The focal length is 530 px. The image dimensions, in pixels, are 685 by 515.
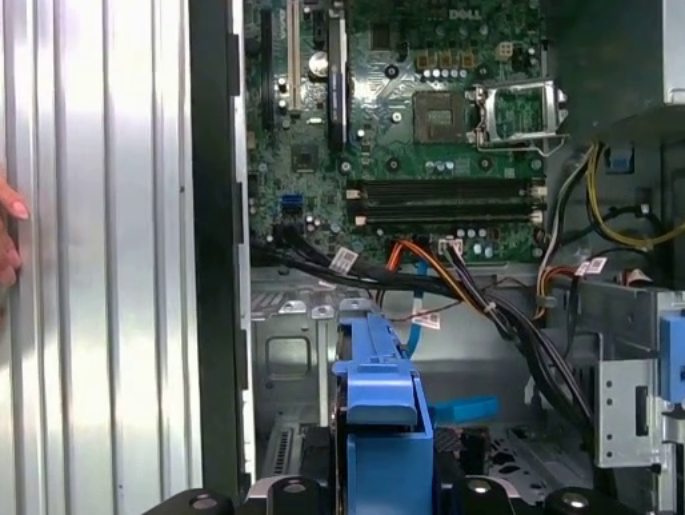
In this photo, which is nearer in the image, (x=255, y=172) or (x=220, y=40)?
(x=220, y=40)

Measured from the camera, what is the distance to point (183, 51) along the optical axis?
17.06 inches

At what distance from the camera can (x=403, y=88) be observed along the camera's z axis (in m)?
0.425

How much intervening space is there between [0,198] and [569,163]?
1.536ft

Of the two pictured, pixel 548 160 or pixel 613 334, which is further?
pixel 548 160

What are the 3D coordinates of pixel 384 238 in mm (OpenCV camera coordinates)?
(34, -15, 424)

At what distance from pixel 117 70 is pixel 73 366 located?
0.815 ft

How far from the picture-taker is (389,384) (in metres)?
0.137

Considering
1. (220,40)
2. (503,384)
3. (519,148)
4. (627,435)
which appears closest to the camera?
(220,40)

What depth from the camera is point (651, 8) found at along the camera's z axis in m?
0.304

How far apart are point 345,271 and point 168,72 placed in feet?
0.753

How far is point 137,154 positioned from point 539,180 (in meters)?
0.329

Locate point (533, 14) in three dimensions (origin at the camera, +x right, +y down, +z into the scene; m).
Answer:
(0.156, -0.199, 0.425)

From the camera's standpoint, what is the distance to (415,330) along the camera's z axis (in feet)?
1.262

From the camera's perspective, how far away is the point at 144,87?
17.05 inches

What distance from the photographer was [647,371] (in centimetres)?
29.3

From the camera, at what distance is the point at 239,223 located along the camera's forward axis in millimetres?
274

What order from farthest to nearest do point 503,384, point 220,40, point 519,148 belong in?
1. point 503,384
2. point 519,148
3. point 220,40

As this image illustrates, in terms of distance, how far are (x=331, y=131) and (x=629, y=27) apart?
19.9 cm

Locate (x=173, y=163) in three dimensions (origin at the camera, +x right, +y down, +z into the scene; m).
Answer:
(-0.139, -0.078, 0.436)

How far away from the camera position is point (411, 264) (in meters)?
0.428

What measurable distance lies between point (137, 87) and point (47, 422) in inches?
11.36
